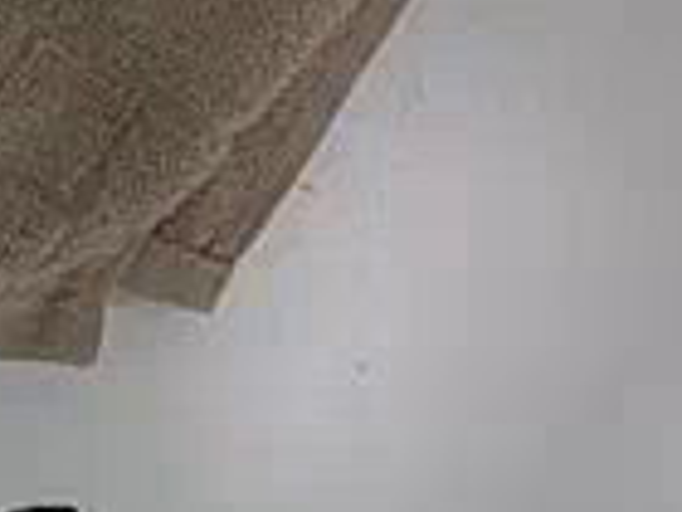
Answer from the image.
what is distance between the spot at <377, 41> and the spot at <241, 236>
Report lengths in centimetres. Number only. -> 5.8
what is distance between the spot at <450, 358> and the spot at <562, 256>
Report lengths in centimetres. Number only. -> 4.8
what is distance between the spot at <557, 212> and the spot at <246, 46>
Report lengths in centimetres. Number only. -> 12.5
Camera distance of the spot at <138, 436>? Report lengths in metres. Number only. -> 0.299
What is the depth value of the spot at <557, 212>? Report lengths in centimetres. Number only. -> 31.9
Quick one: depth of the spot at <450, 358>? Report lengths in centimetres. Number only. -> 33.0
